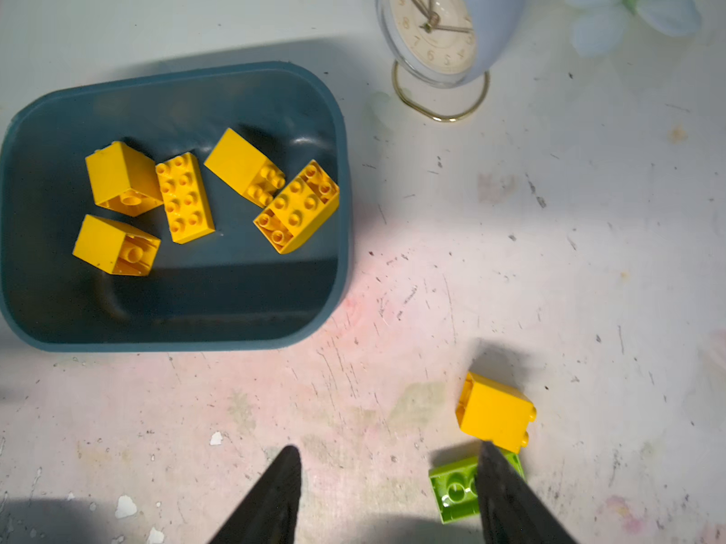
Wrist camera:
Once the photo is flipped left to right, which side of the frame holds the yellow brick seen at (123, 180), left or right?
right

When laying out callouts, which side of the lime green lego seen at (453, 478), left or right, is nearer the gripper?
left

